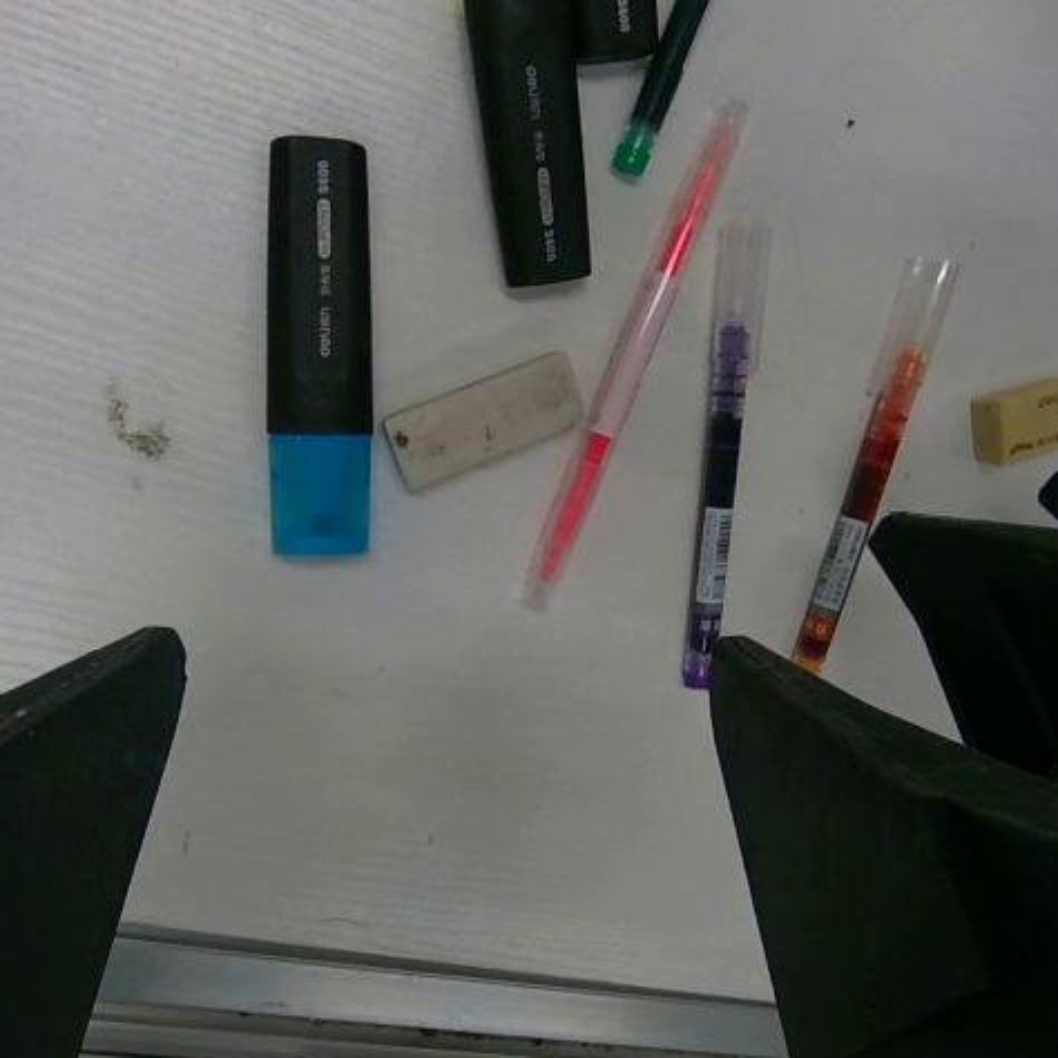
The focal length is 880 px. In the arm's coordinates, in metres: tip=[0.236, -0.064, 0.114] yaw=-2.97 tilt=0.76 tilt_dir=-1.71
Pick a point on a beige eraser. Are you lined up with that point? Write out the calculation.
Beige eraser: pixel (1025, 422)
Going straight down, the gripper lands at: (362, 557)
Gap right in the image: about 0.211 m
Gap up in the image: about 0.035 m
Image right, in the arm's axes = (cos(yaw), sin(yaw)) = (cos(-2.97), sin(-2.97)) = (-0.985, -0.171)
Image up, in the arm's axes = (-sin(yaw), cos(yaw)) = (0.171, -0.985)
Move = gap right * image right + gap up * image up = 0.211 * (-0.985, -0.171) + 0.035 * (0.171, -0.985) = (-0.202, -0.071) m
Target = tip + move = (0.236, -0.064) + (-0.202, -0.071) = (0.034, -0.135) m
Length of the move = sqrt((-0.202)^2 + (-0.071)^2) = 0.214 m
Lined up (within 0.02 m)? 0.214 >= 0.02, so no
